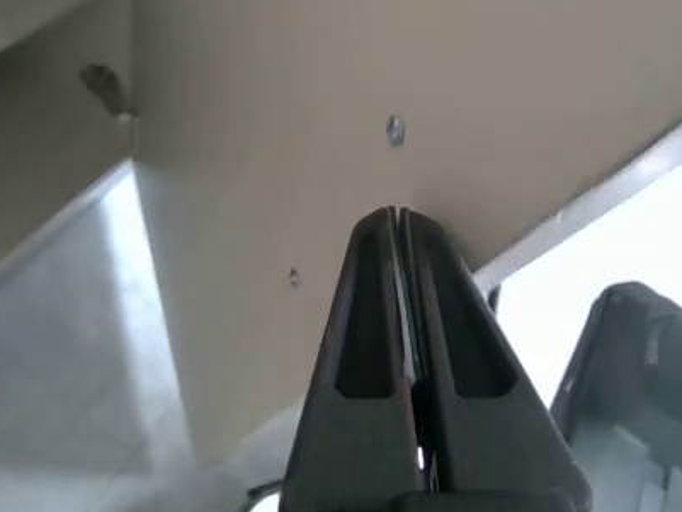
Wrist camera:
1. Let me check the distance from the spot at pixel x=60, y=371 to the spot at pixel x=48, y=274.
A) 243 mm
B) 61 mm
C) 486 mm
D) 122 mm
D
2. Depth comparison between the spot at pixel x=48, y=274 and the spot at pixel x=17, y=509: which is farther?
A) the spot at pixel x=48, y=274
B) the spot at pixel x=17, y=509
A
3. Depth estimate for the spot at pixel x=72, y=130, please.
A) 637 mm
B) 989 mm
A
4. What is the distance between the spot at pixel x=17, y=509 and the spot at pixel x=157, y=455, measured point to point?
A) 266 mm
B) 148 mm
B
5. Compute the depth of the spot at pixel x=45, y=102 in camera coordinates.
A) 339 mm
B) 632 mm
B
6. Determine the distance from the spot at pixel x=72, y=130 to the spot at pixel x=45, y=102.
A) 83 mm
B) 20 mm
C) 41 mm
D) 167 mm
C
7. In this picture, how far from the camera is the spot at pixel x=77, y=94?
A) 640 mm
B) 1335 mm
A
